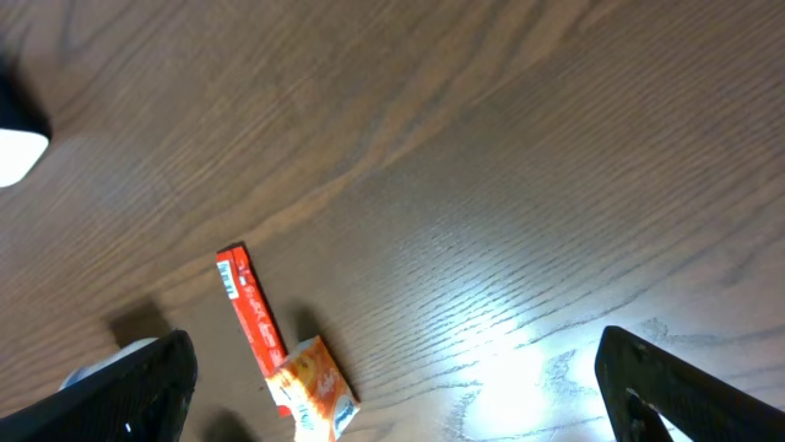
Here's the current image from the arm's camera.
Which direction in the image should the small crinkled packet seen at x=309, y=387 move to be in line with the gripper? Select right or left.
[1] right
[2] left
Answer:
1
If the red packet seen at x=243, y=289 is your reference, is the small crinkled packet seen at x=309, y=387 up or down in this image?
[1] down
[2] up
Answer:
1
Going sideways, which direction moves the gripper toward the red packet seen at x=243, y=289: right or left?
[1] left
[2] right
Answer:
1
would the gripper's fingertips end up short of the small crinkled packet seen at x=309, y=387 after going 20 cm forward?
[1] No
[2] Yes
Answer:
1
